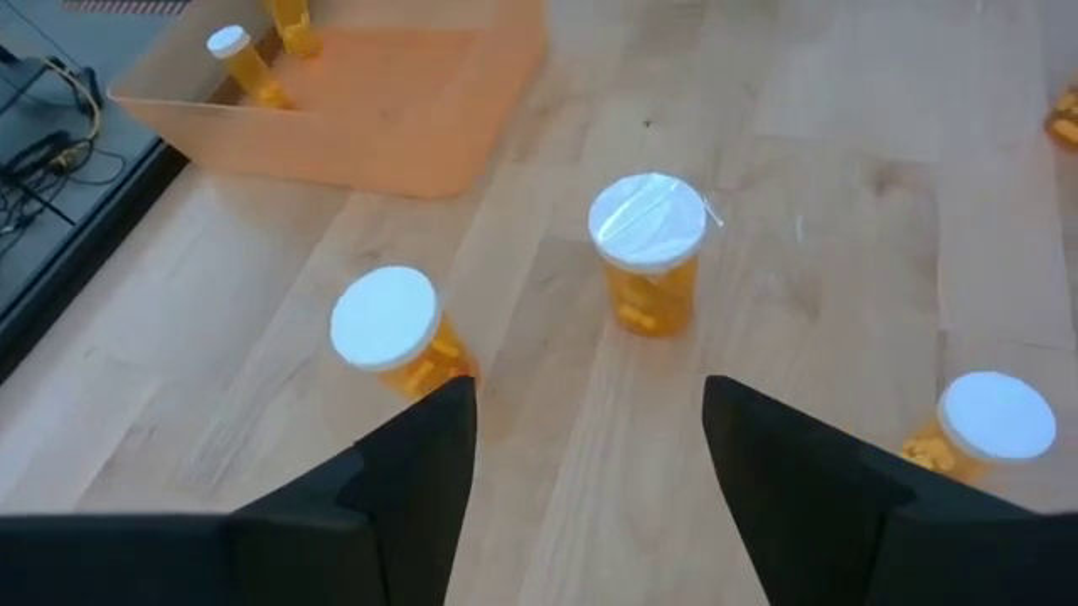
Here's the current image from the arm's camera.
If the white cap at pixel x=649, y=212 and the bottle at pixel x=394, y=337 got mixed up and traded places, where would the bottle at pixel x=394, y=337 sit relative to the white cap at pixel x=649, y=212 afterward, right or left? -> right
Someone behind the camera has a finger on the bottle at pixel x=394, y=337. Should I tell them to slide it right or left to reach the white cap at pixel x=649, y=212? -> right
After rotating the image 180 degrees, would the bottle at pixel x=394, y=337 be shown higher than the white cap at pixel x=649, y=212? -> yes
